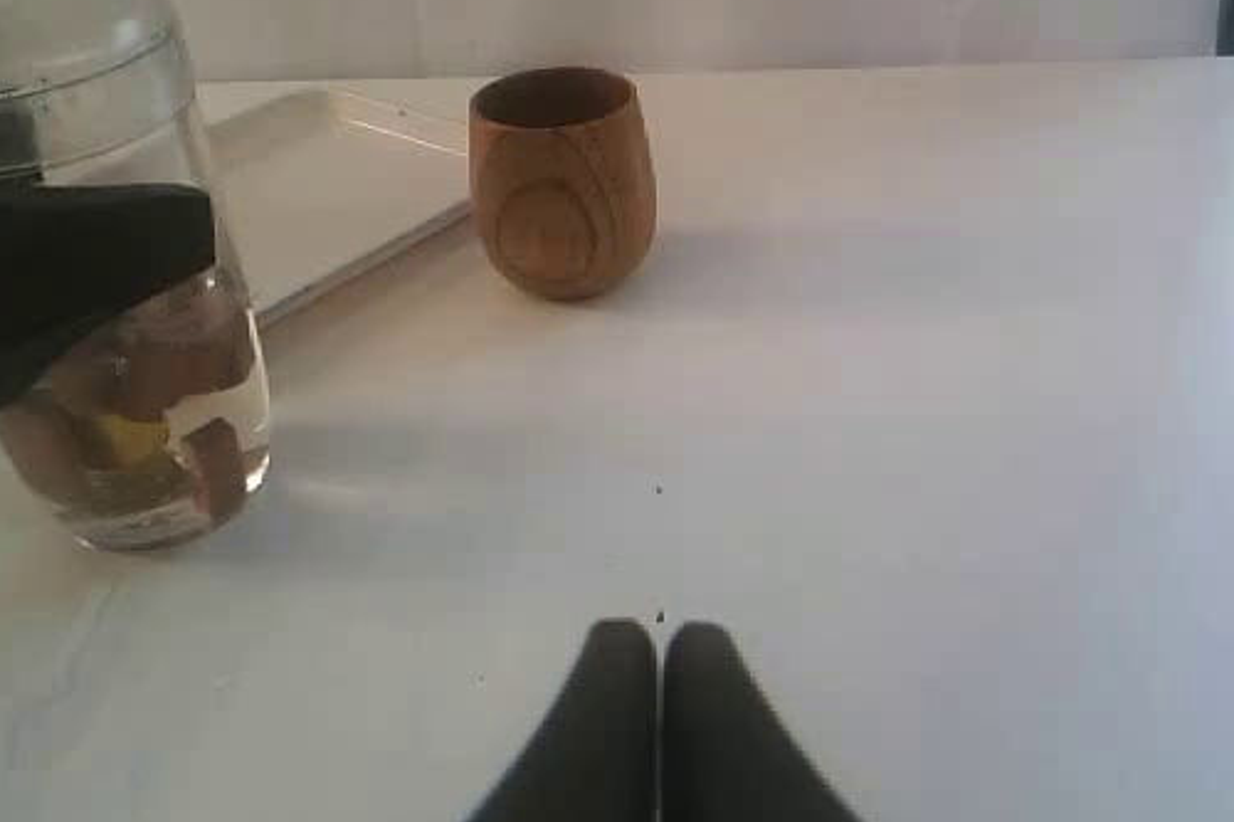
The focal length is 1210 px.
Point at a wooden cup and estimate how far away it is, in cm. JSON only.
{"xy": [559, 146], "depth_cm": 43.4}
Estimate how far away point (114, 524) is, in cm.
34.7
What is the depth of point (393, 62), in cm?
69.8
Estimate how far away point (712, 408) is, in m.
0.42
